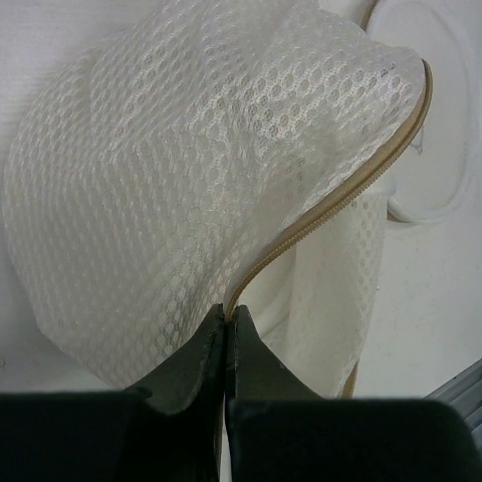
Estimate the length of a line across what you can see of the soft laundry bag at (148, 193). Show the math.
Actual size: about 13.2 cm
Endpoints: (4, 193), (358, 193)
Size in pixels = 358 - 4 = 354 px
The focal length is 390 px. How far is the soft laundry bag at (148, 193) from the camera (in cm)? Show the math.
Depth = focal length * actual size / size in pixels = 390 * 13.2 / 354 = 14.5 cm
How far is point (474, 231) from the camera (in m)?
0.35
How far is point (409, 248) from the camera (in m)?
0.30
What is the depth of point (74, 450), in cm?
3.0
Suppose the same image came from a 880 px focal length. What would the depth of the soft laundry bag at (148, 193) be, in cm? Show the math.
Depth = focal length * actual size / size in pixels = 880 * 13.2 / 354 = 32.8 cm
